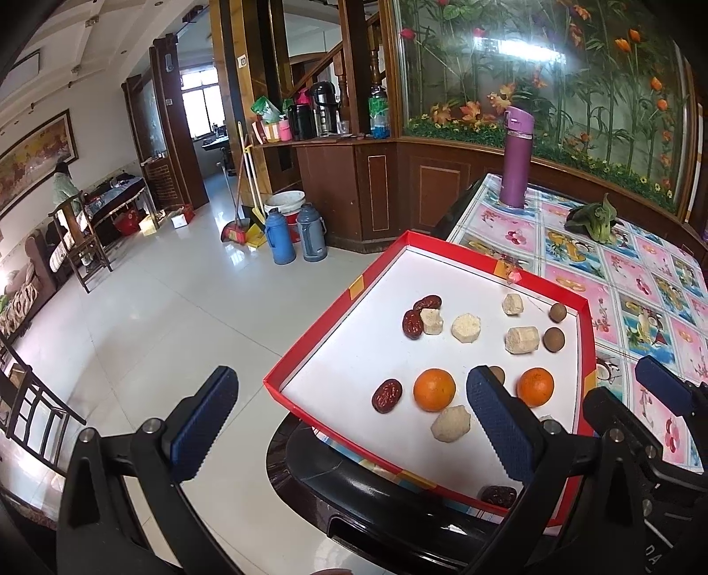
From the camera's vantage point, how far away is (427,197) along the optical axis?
1.437m

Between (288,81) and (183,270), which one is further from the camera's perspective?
(183,270)

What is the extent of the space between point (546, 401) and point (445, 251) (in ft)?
0.721

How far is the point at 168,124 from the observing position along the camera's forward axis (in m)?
2.200

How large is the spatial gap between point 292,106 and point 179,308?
1.429m

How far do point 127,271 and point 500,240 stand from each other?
291.6 centimetres

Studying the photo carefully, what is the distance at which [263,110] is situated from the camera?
1.431 m

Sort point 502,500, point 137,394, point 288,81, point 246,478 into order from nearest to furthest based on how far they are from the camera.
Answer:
1. point 502,500
2. point 246,478
3. point 137,394
4. point 288,81

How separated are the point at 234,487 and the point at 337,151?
164.5 cm

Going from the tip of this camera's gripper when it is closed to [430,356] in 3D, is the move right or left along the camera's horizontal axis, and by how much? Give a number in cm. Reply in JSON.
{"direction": "right", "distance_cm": 7.1}

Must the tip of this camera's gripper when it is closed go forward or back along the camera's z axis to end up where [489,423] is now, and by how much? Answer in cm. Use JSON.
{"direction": "back", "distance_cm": 4.7}

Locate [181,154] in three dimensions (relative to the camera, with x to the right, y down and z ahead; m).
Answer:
(-2.062, -1.669, 2.513)

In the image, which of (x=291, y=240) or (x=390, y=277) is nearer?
(x=390, y=277)

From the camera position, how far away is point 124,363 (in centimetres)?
116.1

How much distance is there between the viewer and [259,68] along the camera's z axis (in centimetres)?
135.4

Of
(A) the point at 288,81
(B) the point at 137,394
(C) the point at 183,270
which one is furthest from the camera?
(C) the point at 183,270

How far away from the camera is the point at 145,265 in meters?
2.036

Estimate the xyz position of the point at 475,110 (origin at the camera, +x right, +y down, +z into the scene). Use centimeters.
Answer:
(61.6, -89.9, 102.4)

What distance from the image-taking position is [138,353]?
48.13 inches

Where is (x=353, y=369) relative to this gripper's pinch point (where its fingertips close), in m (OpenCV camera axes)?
(0.002, 0.032, 0.099)

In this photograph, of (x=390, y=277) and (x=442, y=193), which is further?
(x=442, y=193)

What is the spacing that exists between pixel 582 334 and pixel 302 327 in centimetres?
122.2

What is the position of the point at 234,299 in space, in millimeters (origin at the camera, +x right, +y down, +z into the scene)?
(-705, 44, 1534)

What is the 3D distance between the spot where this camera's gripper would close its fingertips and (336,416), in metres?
0.092

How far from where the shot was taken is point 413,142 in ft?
4.121

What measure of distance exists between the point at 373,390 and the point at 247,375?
107.4cm

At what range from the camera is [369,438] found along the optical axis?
0.182 metres
